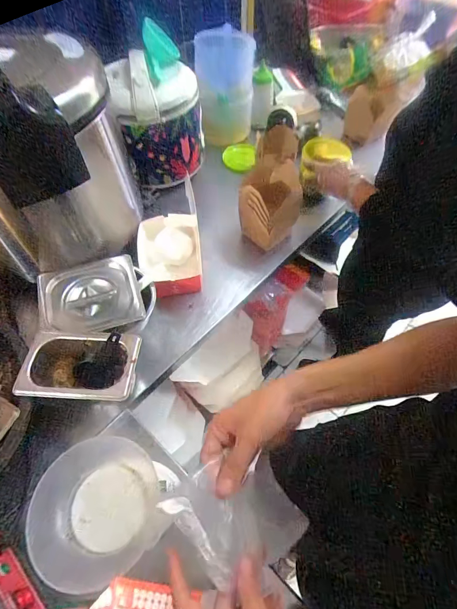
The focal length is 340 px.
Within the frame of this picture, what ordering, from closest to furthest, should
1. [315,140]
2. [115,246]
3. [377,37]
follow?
[115,246] → [315,140] → [377,37]

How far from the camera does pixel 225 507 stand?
34.2 centimetres

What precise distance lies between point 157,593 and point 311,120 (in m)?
1.167

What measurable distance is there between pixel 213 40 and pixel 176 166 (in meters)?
0.316

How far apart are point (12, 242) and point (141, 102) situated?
15.86 inches

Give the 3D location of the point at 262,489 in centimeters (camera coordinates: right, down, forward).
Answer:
(3.8, 20.4, 37.1)

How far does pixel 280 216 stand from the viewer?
2.278 feet

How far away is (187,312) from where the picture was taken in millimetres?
717

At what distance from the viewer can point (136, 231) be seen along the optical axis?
735 mm

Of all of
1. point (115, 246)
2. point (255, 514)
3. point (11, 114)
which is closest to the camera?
point (255, 514)

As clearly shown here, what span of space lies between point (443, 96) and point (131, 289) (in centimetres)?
61.8

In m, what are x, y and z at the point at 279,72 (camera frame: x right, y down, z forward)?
(0.139, -0.636, 0.919)

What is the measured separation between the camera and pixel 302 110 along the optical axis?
1.011 meters

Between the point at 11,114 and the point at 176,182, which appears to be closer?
the point at 11,114

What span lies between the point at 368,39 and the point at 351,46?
55mm

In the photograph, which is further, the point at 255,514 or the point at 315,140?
the point at 315,140

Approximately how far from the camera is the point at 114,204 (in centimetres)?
68.3

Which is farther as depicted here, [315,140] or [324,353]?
[324,353]

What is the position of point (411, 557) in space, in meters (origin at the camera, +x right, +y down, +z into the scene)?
(0.193, 0.267, 0.354)

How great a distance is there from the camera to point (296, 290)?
1363 mm

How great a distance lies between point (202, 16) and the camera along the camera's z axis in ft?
2.390

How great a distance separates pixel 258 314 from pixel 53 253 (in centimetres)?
59.3

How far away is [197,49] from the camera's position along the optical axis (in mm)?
860
